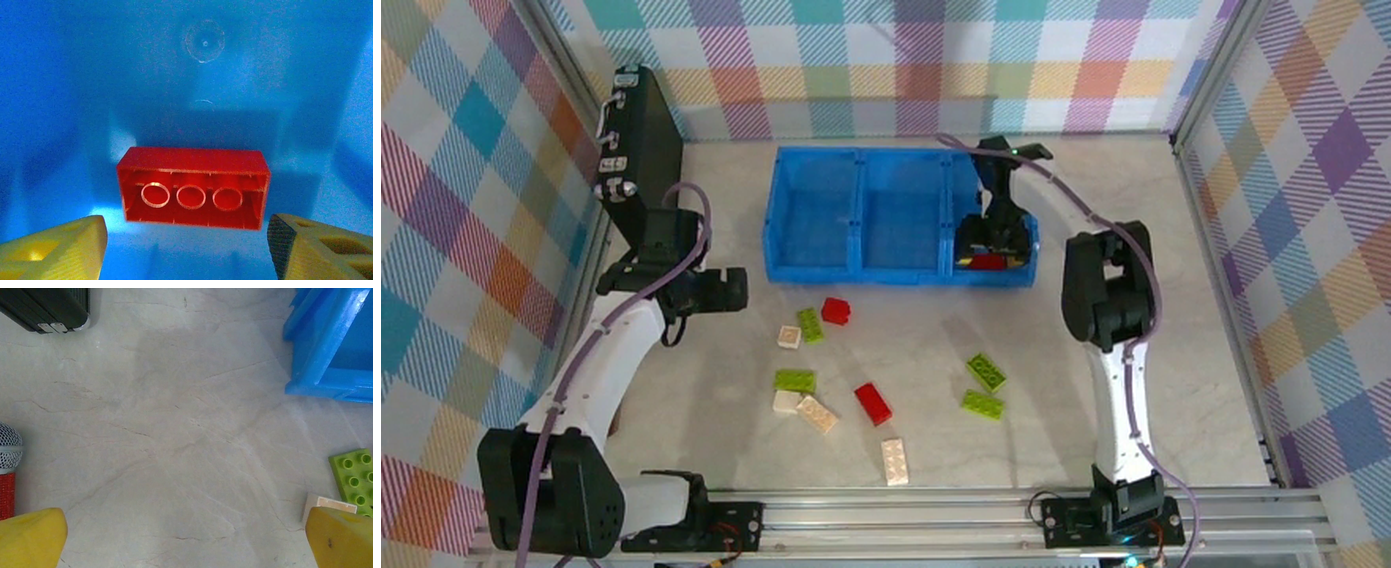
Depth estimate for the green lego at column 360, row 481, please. Roughly 0.207 metres
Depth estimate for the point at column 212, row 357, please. Roughly 0.235 metres
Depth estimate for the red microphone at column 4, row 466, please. Roughly 0.205 metres
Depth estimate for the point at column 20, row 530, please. Roughly 0.070 metres
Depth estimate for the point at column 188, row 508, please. Roughly 0.222 metres
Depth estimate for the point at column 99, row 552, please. Roughly 0.222 metres
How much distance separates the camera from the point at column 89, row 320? Roughly 0.227 metres
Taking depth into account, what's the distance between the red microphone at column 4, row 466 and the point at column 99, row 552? Roughly 0.115 metres
